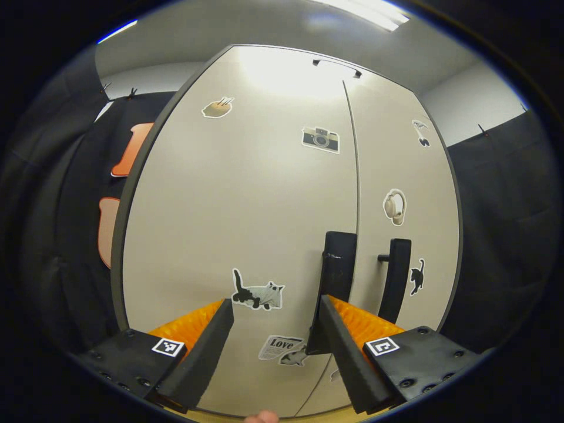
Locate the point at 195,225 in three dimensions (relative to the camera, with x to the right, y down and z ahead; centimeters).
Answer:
(-8.1, 1.5, 16.4)

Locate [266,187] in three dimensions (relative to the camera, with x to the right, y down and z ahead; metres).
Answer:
(-0.015, -0.027, 0.184)

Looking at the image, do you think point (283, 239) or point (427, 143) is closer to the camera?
point (283, 239)

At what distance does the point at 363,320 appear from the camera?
0.309ft

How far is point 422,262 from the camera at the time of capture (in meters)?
0.20

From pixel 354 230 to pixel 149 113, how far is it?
3.216 ft

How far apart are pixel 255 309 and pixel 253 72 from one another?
0.38m

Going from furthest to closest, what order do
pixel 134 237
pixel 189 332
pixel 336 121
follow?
1. pixel 336 121
2. pixel 134 237
3. pixel 189 332

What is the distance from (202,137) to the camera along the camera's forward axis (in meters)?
0.19

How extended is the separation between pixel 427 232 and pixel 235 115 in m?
0.32

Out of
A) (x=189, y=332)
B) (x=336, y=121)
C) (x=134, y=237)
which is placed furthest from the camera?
(x=336, y=121)

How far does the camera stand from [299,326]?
0.511 ft

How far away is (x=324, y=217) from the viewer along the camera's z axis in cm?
18.6

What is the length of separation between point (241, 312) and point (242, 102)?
280mm

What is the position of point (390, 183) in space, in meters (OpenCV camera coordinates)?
(0.141, -0.041, 0.212)

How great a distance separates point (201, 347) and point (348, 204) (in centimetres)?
19.3

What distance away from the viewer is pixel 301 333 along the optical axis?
15.4 centimetres

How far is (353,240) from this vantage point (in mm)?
148

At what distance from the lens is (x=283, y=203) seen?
0.599ft

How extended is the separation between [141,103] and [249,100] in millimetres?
915

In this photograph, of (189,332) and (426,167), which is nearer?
(189,332)

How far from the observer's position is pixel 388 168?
21.8 centimetres

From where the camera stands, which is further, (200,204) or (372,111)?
(372,111)
